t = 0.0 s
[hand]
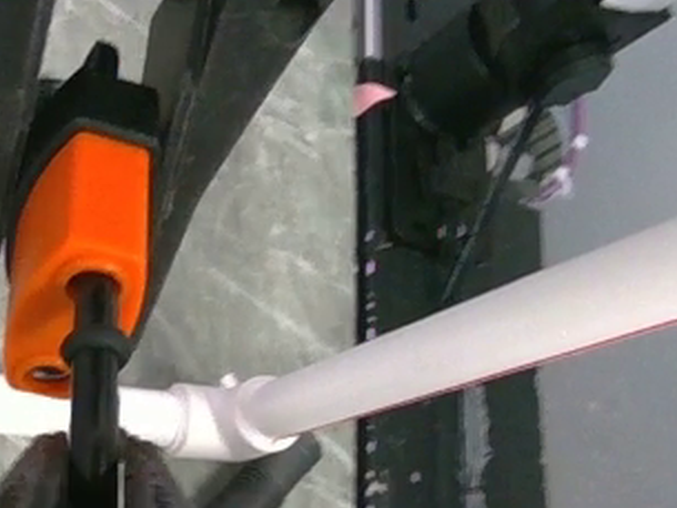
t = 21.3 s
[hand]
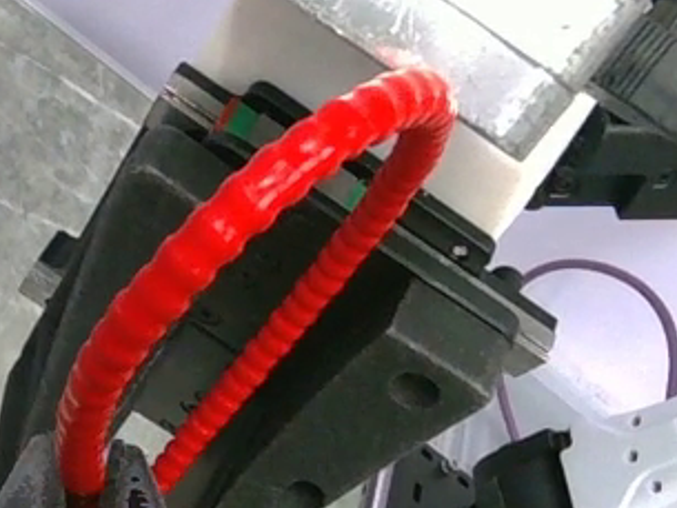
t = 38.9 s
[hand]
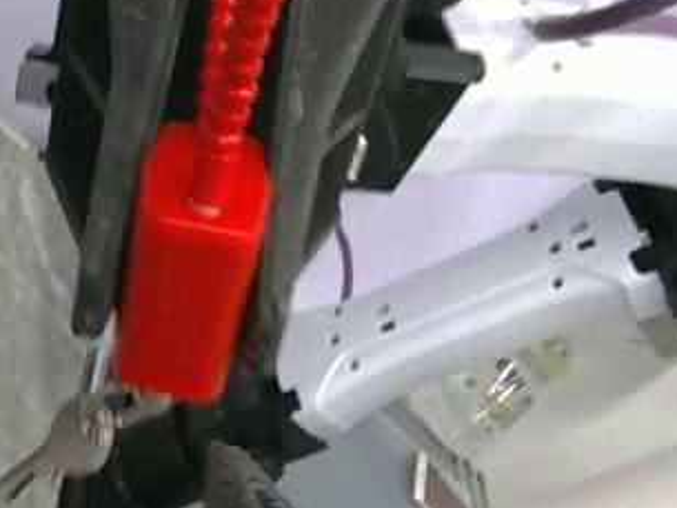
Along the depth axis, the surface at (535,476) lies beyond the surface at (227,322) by 111.5 cm.
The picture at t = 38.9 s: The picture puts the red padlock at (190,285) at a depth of 13.3 cm.
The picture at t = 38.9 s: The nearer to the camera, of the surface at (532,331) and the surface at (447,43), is the surface at (447,43).
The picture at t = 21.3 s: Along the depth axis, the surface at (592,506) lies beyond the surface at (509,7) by 39.3 cm.
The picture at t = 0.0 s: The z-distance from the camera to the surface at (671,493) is 60.8 cm.
